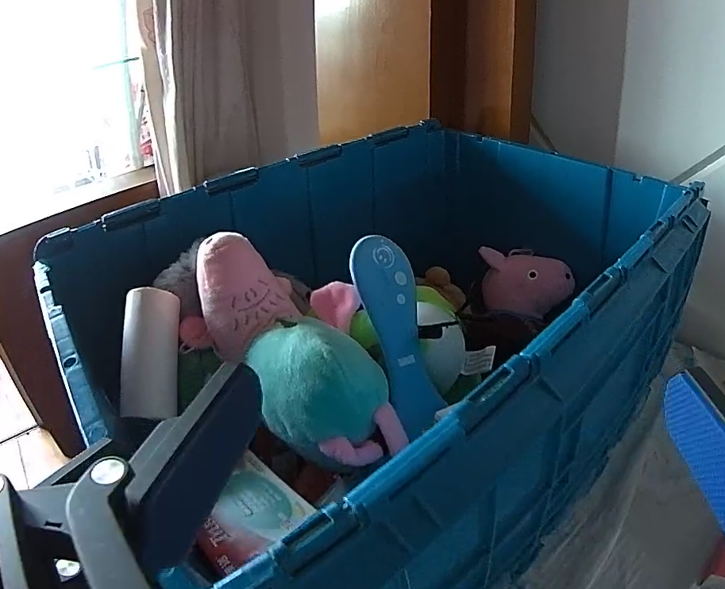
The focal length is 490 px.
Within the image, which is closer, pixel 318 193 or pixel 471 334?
pixel 471 334

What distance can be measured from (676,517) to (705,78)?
56.1 cm

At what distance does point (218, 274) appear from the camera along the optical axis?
33.4cm

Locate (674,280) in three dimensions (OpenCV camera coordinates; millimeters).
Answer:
(261, -5, 352)

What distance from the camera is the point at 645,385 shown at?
400 mm

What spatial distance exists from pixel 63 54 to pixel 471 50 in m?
1.335

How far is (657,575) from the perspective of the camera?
1.184 ft

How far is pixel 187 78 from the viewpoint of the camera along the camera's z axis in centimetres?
116.2

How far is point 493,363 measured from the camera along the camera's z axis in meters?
0.425

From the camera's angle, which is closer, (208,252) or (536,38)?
(208,252)

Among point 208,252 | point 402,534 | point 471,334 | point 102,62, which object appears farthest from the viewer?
point 102,62

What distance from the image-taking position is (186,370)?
14.48 inches

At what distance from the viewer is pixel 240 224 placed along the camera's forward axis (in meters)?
0.518

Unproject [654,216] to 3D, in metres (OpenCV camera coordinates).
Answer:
(0.330, -0.083, 0.479)

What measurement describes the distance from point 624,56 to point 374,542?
68.7cm

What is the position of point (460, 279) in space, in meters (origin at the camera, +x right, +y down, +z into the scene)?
(0.150, -0.023, 0.742)

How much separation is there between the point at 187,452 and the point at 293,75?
4.363 ft

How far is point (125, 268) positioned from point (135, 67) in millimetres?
1307

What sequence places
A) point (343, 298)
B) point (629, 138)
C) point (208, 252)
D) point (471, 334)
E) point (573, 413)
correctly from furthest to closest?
point (629, 138) > point (471, 334) > point (343, 298) > point (208, 252) > point (573, 413)

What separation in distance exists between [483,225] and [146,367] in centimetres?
50.3

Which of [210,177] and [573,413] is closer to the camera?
[573,413]

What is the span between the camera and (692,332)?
0.646 m

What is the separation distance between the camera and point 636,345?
0.304 m
